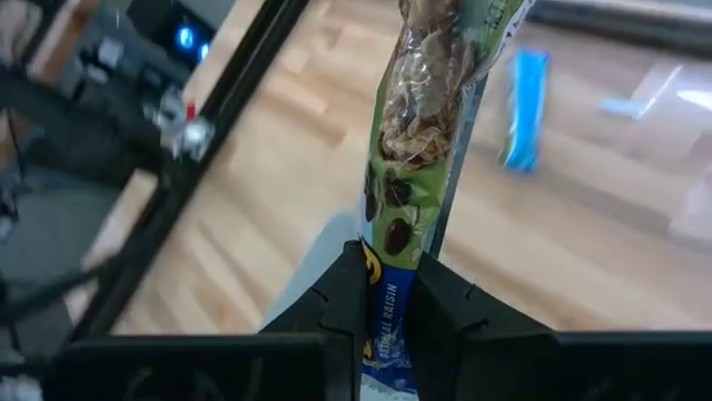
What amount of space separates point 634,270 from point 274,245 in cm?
36.6

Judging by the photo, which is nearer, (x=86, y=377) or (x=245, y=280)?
(x=86, y=377)

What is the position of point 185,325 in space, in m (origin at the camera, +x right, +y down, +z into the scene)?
(-0.236, 0.178, 0.502)

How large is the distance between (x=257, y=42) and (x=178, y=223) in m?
0.310

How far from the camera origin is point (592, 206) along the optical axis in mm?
297

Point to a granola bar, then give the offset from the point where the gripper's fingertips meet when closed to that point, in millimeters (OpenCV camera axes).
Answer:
(428, 100), offset (5, -39, -32)

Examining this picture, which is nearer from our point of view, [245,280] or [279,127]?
[245,280]

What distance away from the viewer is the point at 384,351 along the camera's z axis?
0.092 meters

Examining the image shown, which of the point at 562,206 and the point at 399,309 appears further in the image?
the point at 562,206

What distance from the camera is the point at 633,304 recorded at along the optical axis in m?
0.267

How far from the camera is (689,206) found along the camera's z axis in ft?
0.873

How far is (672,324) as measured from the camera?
0.831 ft

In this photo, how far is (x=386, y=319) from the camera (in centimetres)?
8.9

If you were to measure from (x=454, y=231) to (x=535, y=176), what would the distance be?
88mm

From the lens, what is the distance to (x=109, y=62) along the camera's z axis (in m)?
2.446

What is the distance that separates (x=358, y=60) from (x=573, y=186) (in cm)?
29.6

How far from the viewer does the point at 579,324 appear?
0.280 metres

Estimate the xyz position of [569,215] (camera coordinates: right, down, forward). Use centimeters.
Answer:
(18.0, 1.5, 30.4)
